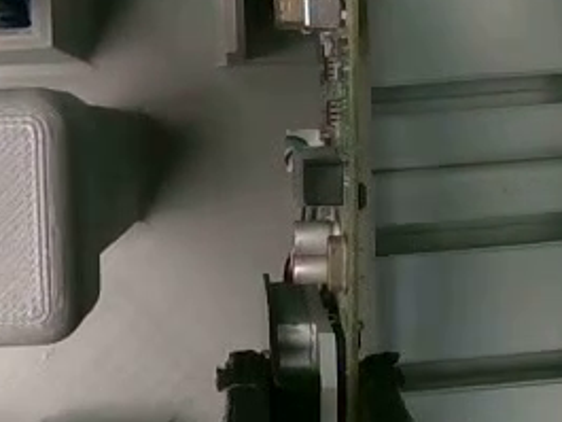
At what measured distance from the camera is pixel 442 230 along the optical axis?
0.240 m

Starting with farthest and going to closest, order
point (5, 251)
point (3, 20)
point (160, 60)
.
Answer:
point (160, 60) > point (3, 20) > point (5, 251)

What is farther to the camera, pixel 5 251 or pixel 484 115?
pixel 484 115

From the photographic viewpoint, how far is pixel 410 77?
236 millimetres

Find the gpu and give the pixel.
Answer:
(336,98)

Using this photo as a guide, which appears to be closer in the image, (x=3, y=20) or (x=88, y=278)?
(x=88, y=278)

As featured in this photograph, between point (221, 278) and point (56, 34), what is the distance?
8.2cm

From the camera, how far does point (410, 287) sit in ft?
0.794

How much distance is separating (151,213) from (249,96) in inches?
1.66

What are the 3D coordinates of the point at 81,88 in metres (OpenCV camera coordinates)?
(-0.055, -0.034, 0.228)

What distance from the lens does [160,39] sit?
0.228 metres

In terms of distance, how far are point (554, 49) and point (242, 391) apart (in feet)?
0.489

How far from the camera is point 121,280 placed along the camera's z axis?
0.235 m

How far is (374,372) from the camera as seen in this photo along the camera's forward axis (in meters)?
0.150

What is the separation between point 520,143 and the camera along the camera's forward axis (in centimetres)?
23.8

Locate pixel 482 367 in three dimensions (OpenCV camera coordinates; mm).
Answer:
(58, 44, 245)

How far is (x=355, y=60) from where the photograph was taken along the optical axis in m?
0.148

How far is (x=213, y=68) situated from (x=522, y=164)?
92 millimetres
